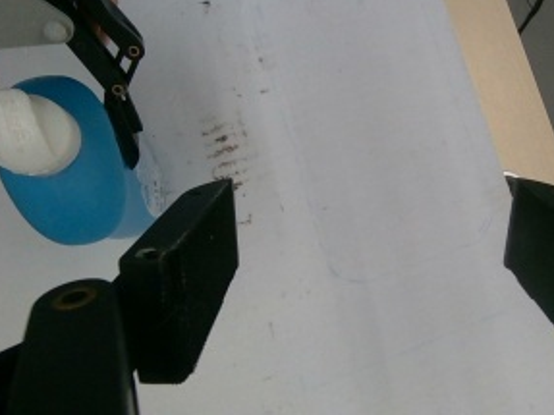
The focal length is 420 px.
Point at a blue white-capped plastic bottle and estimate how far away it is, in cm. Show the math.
Position in the image: (85, 203)
Edge pixels: (16, 204), (110, 128)
Size in the image = √((110 - 16)² + (204 - 128)²) = 121 px
True size ≈ 5.3 cm
Distance from the camera = focal length · true size / size in the image = 420 · 5.3 / 121 = 18.4 cm
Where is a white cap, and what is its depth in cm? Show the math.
Position in the image: (31, 132)
Edge pixels: (18, 173), (41, 97)
Size in the image = √((41 - 18)² + (173 - 97)²) = 79 px
True size ≈ 3.4 cm
Distance from the camera = focal length · true size / size in the image = 420 · 3.4 / 79 = 18.1 cm
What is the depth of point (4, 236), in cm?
34.0
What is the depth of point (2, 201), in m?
0.343
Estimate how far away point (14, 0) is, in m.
0.134
